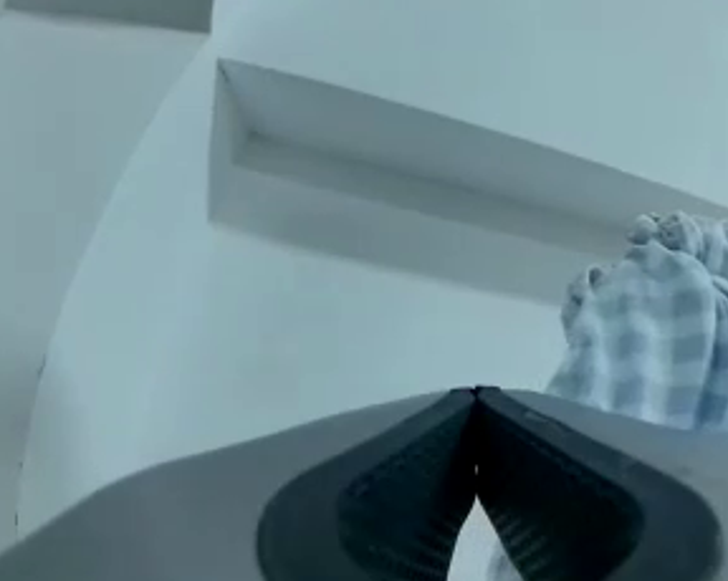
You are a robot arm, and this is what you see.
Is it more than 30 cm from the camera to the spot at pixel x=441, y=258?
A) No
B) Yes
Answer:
B
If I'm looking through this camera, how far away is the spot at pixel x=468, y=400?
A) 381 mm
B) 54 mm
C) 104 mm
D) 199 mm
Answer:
C
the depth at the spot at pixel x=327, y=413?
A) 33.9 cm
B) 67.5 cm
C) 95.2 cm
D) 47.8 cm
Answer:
D
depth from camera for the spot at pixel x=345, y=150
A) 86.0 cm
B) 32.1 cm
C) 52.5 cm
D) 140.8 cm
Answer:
C
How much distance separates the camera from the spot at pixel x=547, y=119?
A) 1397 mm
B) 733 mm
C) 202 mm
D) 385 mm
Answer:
D
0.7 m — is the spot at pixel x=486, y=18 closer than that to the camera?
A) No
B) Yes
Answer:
B
